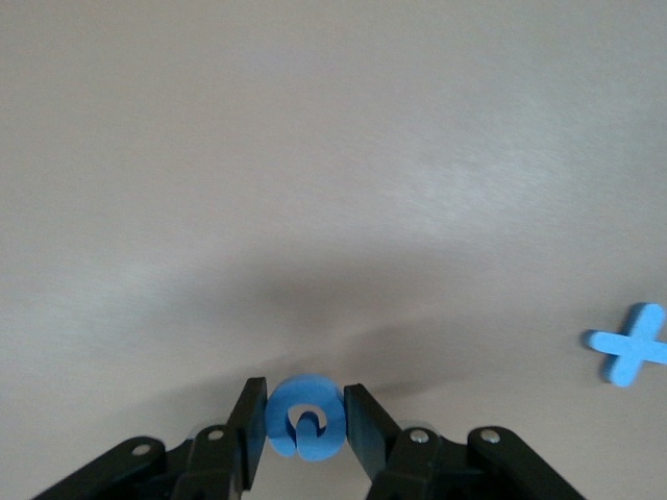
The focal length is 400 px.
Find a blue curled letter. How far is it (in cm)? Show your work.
Position in the image: (304, 419)
Opposite edges: (305, 374), (305, 459)
Size in pixels = 459 − 374 = 85 px
True size ≈ 3.1 cm
Depth = focal length × true size ÷ size in pixels = 400 × 3.1 ÷ 85 = 14.6 cm
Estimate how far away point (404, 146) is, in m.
0.184
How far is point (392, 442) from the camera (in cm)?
11.2
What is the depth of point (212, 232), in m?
0.198
